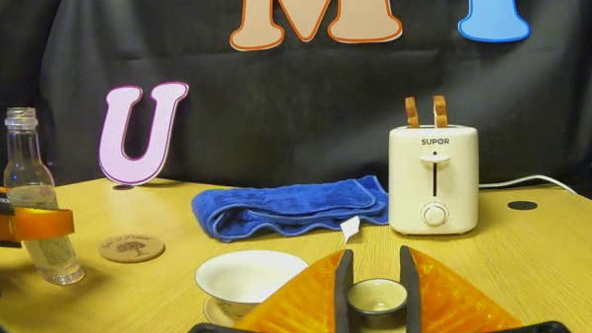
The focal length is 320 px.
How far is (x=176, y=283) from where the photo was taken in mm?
350

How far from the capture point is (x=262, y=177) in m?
0.879

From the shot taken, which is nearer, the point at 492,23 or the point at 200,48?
the point at 492,23

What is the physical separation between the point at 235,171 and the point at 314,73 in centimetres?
38.3

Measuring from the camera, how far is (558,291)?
0.746 ft

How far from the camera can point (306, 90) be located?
2.478 feet

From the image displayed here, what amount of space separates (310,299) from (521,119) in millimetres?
746

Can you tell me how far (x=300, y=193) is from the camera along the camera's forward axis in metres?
0.671

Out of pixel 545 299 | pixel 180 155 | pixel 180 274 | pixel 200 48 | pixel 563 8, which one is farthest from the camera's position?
pixel 180 155

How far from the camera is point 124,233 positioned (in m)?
0.508

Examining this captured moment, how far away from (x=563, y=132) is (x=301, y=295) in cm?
80.9

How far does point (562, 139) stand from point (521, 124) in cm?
13.3

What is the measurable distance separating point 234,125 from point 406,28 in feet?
1.731

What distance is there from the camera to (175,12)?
805mm

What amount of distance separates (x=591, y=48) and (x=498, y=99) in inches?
12.64

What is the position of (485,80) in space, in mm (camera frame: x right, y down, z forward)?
(443, -225, 622)

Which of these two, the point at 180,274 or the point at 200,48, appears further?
the point at 200,48

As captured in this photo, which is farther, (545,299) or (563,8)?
(563,8)

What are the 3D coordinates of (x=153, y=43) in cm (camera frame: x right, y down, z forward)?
(-47.5, -39.8, 86.1)

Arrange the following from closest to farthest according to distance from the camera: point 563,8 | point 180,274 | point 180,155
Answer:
point 180,274
point 563,8
point 180,155

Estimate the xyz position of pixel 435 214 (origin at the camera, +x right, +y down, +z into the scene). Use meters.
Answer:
(0.204, 0.088, 0.438)

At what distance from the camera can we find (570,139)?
571mm

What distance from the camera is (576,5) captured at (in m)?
0.450
